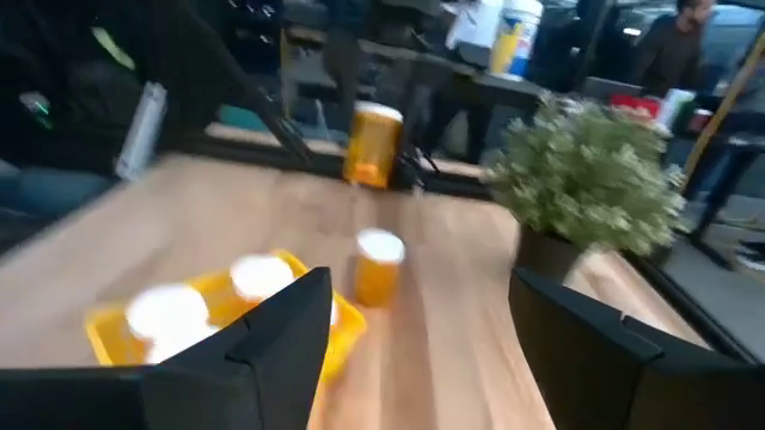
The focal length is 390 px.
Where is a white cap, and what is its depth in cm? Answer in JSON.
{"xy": [380, 246], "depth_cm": 37.2}
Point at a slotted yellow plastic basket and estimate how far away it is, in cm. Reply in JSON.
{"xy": [117, 348], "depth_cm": 23.5}
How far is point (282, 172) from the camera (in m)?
0.647
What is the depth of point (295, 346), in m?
0.076
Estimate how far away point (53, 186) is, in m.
0.590
